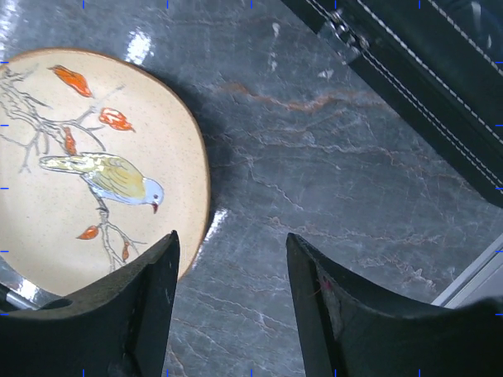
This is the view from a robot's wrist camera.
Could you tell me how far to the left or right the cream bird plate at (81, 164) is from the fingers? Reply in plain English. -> The left/right gap between the gripper fingers and the cream bird plate at (81, 164) measures 122 millimetres left.
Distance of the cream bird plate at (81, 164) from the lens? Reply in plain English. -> From where the picture was taken, the cream bird plate at (81, 164) is about 258 millimetres away.
